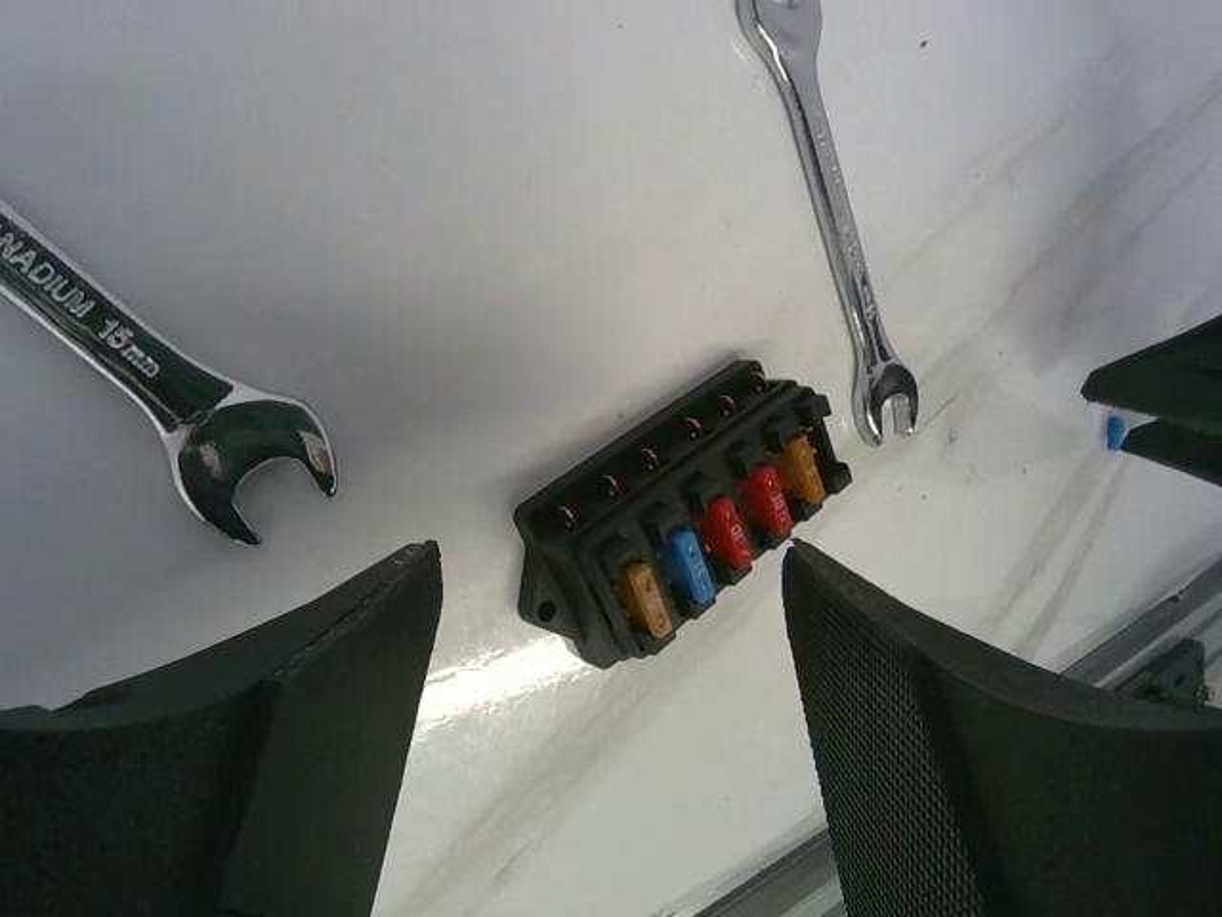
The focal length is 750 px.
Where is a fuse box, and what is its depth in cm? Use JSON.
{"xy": [659, 520], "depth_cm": 18.6}
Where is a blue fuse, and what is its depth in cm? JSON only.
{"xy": [684, 558], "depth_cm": 18.5}
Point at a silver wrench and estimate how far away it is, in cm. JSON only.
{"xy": [783, 29], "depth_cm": 23.8}
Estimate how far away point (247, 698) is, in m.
0.075
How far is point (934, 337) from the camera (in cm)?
30.5
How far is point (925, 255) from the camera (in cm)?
29.7
